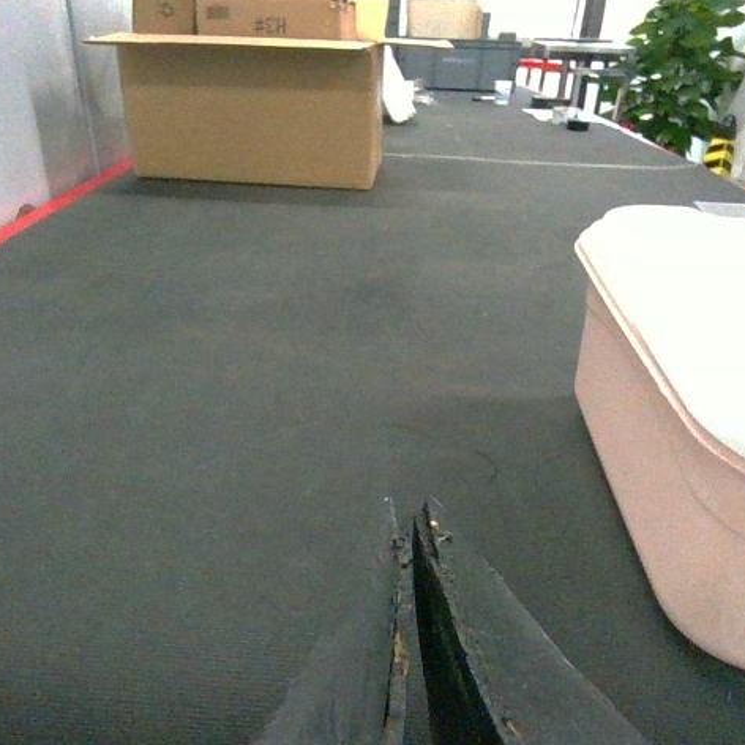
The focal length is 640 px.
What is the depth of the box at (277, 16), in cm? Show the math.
Physical span ≈ 27.1 cm
Edge pixels: (198, 16), (354, 16)
Span in the image = 354 - 198 = 156 px
Depth = focal length * physical span / span in the image = 640 * 27.1 / 156 = 111.2 cm
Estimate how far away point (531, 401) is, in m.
0.549
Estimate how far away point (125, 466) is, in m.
0.462
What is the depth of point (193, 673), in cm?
32.5
